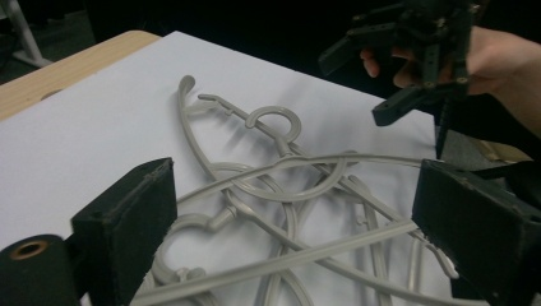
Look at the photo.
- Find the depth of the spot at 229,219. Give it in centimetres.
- 25.8cm or so.
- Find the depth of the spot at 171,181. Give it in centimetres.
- 8.9cm or so.
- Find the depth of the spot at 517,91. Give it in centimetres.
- 29.6cm or so.
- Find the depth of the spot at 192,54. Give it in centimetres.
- 49.8cm or so.
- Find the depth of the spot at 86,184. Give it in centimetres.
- 27.9cm or so.
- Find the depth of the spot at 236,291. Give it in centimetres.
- 22.9cm or so.
